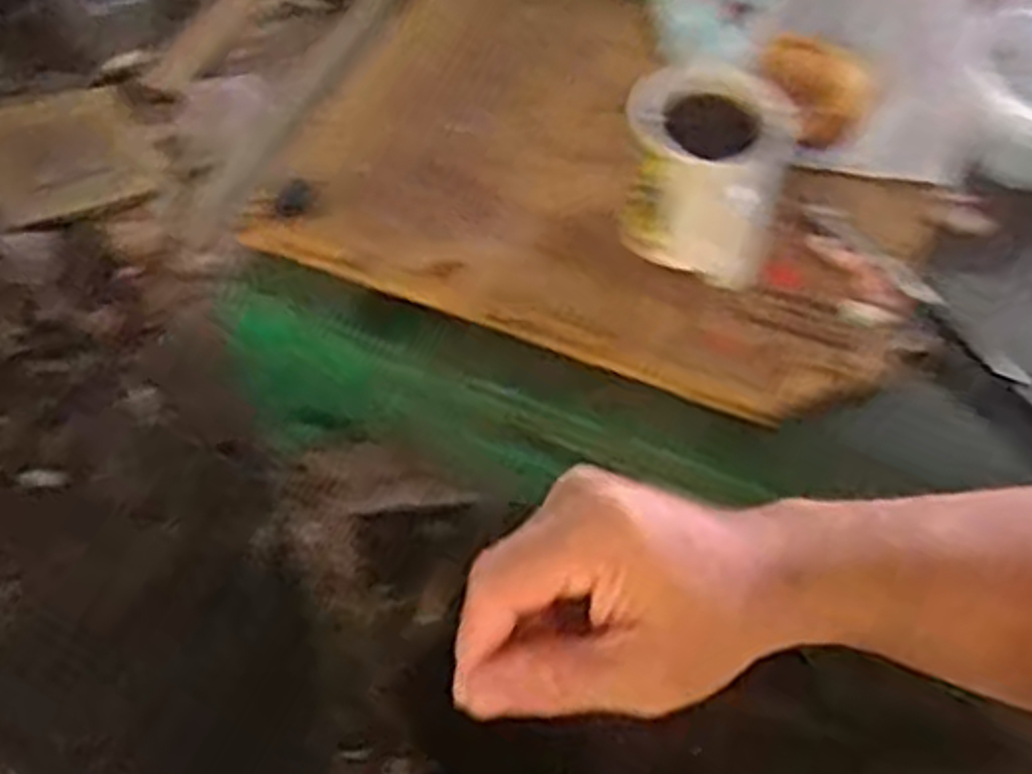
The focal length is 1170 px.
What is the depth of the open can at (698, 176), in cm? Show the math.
Endpoints: (711, 63), (711, 286)
True size ~ 13.3 cm
Apparent size = 286 - 63 = 223 px
Distance from the camera = focal length * true size / apparent size = 1170 * 13.3 / 223 = 69.8 cm
